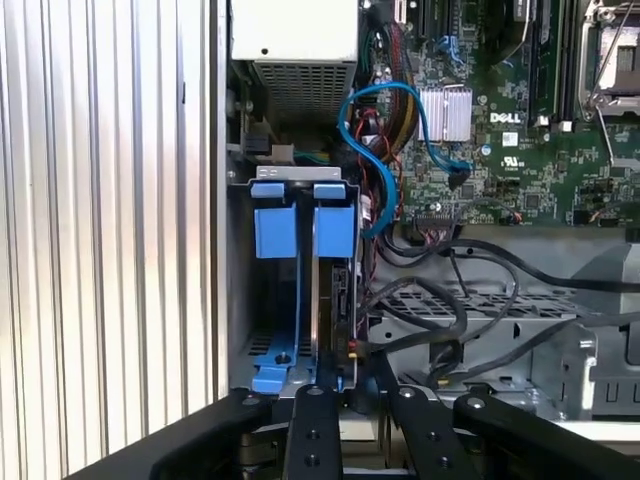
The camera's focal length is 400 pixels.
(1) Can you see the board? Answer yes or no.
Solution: yes
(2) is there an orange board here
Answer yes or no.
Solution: no
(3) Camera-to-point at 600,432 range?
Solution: 20.7 centimeters
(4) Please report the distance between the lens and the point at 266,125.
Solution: 24.9 centimeters
